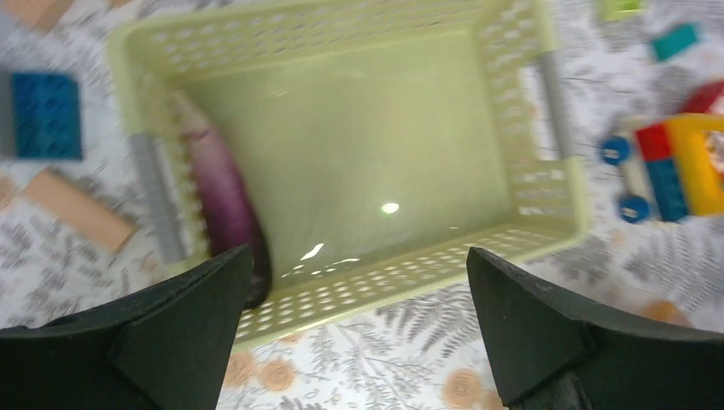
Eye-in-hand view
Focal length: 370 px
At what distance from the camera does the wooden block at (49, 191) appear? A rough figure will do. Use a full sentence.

The estimated depth of the wooden block at (49, 191) from the camera is 11 inches.

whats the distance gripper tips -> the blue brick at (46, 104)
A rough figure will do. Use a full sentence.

The gap between the jaw tips and the blue brick at (46, 104) is about 11 inches.

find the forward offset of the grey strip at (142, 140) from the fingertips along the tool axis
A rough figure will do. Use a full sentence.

In the pointing direction, the distance still to close between the jaws and the grey strip at (142, 140) is 4 inches.

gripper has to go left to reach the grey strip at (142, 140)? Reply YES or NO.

YES

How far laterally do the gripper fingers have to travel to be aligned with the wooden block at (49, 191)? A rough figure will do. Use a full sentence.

With respect to the gripper tips, the lateral displacement of the wooden block at (49, 191) is 9 inches to the left.

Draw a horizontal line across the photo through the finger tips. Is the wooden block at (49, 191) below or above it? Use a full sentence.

In the photo, the wooden block at (49, 191) is above the finger tips.

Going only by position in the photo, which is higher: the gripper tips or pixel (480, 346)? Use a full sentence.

The gripper tips are higher in the photo.

